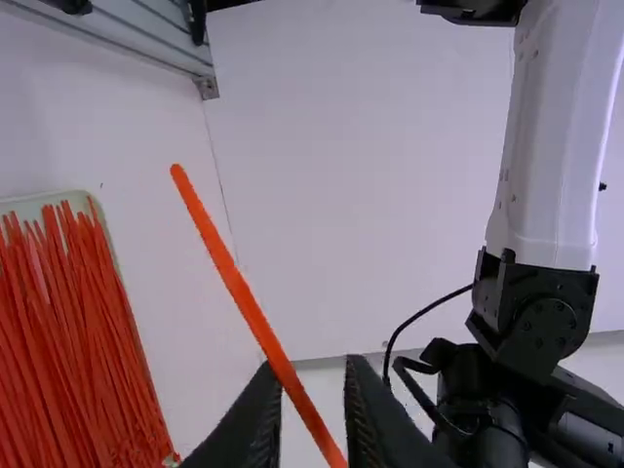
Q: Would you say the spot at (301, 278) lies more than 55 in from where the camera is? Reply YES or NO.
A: NO
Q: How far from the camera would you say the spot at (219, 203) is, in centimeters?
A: Somewhere near 80 cm.
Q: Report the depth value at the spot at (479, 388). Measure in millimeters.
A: It's 259 mm away.
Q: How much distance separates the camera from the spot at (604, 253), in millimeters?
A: Somewhere near 772 mm.
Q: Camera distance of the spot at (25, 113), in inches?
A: 14 in.
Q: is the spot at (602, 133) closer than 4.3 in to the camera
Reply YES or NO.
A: NO
